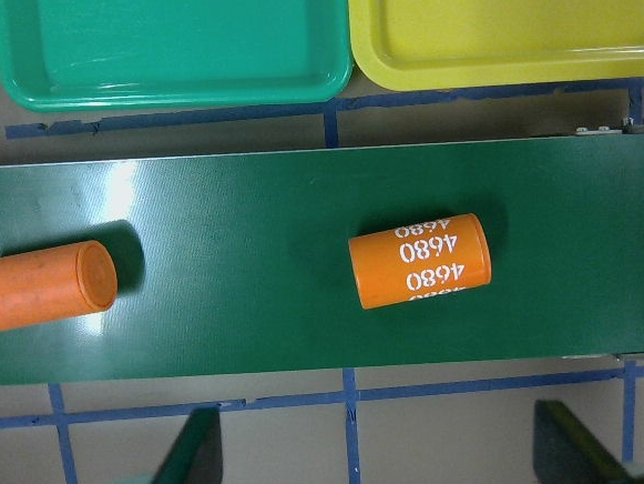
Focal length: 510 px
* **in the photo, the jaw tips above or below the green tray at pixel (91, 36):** below
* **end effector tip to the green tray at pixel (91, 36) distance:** 35.7 cm
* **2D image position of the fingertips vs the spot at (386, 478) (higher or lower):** higher
